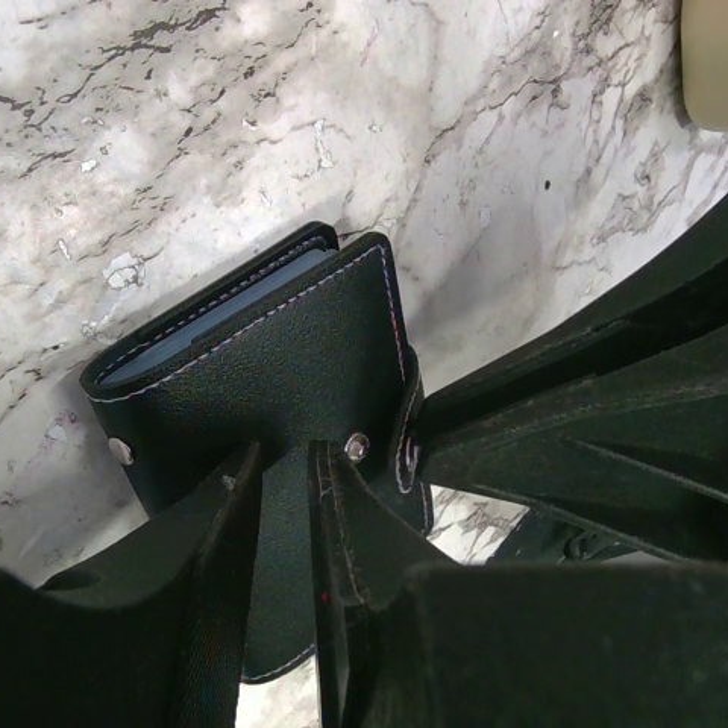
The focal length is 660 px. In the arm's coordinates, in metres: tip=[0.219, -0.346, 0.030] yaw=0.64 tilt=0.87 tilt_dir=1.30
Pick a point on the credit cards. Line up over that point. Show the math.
Credit cards: pixel (220, 314)
Where the gripper would land: (270, 447)
Error right in the image ≈ -0.007 m
Error up in the image ≈ 0.031 m
Image right, in the arm's axes = (cos(yaw), sin(yaw)) = (cos(0.64), sin(0.64)) = (0.802, 0.597)
Image up, in the arm's axes = (-sin(yaw), cos(yaw)) = (-0.597, 0.802)
Move = error right * image right + error up * image up = -0.007 * (0.802, 0.597) + 0.031 * (-0.597, 0.802) = (-0.024, 0.021) m
New position = tip + move = (0.219, -0.346) + (-0.024, 0.021) = (0.195, -0.325) m
Distance to move = sqrt((-0.024)^2 + 0.021^2) = 0.032 m
Lined up before the move (within 0.02 m)? 0.032 >= 0.02, so no
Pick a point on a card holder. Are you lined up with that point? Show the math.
Card holder: pixel (273, 364)
Where the gripper would land: (270, 447)
Error right in the image ≈ 0.001 m
Error up in the image ≈ 0.020 m
Image right, in the arm's axes = (cos(yaw), sin(yaw)) = (cos(0.64), sin(0.64)) = (0.802, 0.597)
Image up, in the arm's axes = (-sin(yaw), cos(yaw)) = (-0.597, 0.802)
Move = error right * image right + error up * image up = 0.001 * (0.802, 0.597) + 0.020 * (-0.597, 0.802) = (-0.011, 0.017) m
New position = tip + move = (0.219, -0.346) + (-0.011, 0.017) = (0.208, -0.329) m
Distance to move = sqrt((-0.011)^2 + 0.017^2) = 0.02025 m
Lined up (within 0.02 m)? 0.02025 >= 0.02, so no
